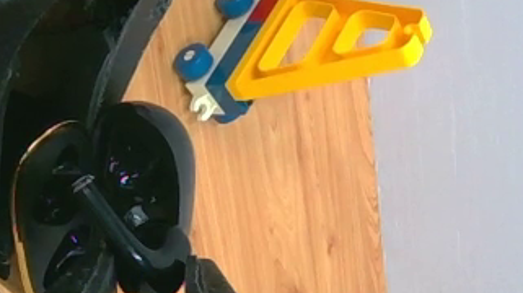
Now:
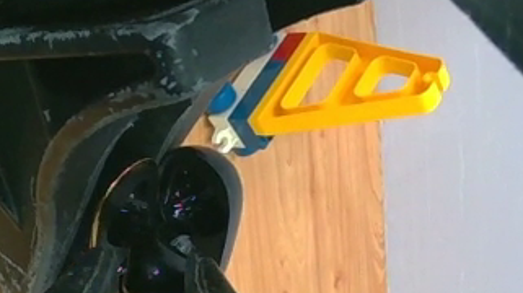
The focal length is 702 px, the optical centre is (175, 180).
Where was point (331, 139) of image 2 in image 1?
[317, 101]
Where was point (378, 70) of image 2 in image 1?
[358, 25]
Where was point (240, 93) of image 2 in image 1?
[217, 57]
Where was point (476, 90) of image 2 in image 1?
[463, 42]
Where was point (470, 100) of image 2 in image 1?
[455, 52]
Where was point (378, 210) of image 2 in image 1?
[370, 173]
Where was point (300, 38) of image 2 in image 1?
out of view
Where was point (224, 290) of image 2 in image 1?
on the gripper
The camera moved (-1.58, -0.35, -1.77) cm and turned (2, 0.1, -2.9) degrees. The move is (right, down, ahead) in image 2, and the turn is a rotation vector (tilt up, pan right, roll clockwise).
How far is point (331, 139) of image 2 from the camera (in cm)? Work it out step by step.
In image 1: (317, 101)
Lens distortion: small
Corrected for the turn = (317, 101) rotated by (-2, -0.1, 2.9) degrees = (318, 133)
Shift in x = 318 − 331 = -13 px
Pixels from centre = 318 − 175 = 143 px
Depth = (focal length × move right − pixels from centre × move ahead) ÷ shift = (702 × (-1.58) − 143 × (-1.77)) ÷ (-13) = (-1109.16 − (-253.11)) ÷ (-13) = -856.05 ÷ (-13) = 65.8 cm
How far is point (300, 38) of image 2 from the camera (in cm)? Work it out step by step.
In image 1: out of view, so can't triangulate
Estimated depth ≈ 54.0 cm
